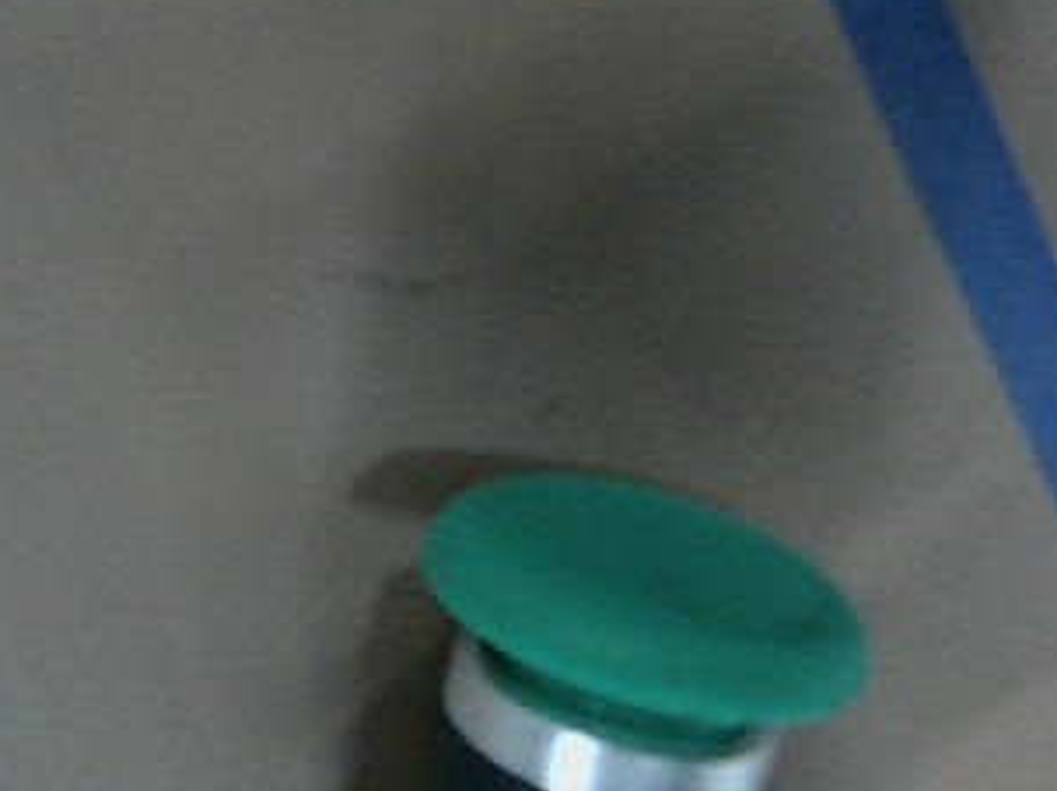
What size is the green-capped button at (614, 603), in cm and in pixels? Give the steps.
Actual size ≈ 4.0 cm
Edges: (430, 544), (863, 683)
Apparent size = sqrt((863 - 430)^2 + (683 - 544)^2) = 455 px
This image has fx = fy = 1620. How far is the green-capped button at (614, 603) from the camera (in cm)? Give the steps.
Depth = focal length * actual size / apparent size = 1620 * 4.0 / 455 = 14.2 cm
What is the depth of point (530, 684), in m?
0.14
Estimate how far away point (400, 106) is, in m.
0.15
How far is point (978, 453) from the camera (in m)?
0.16
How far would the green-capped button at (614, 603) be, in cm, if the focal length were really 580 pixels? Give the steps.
Depth = focal length * actual size / apparent size = 580 * 4.0 / 455 = 5.1 cm
